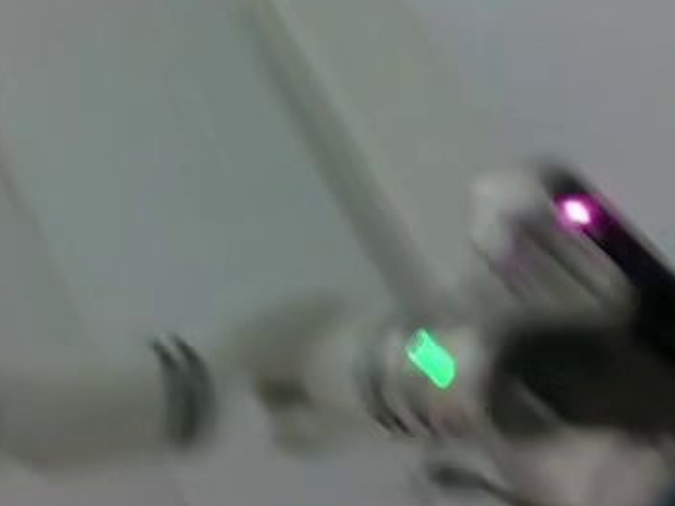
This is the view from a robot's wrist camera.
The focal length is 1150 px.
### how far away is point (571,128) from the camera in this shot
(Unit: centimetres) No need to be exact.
About 98 cm from the camera.

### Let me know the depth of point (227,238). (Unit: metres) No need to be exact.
Maybe 1.45 m.

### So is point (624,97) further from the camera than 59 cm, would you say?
yes

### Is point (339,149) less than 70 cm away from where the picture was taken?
no

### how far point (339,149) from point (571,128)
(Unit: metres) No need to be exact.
Just about 0.52 m.

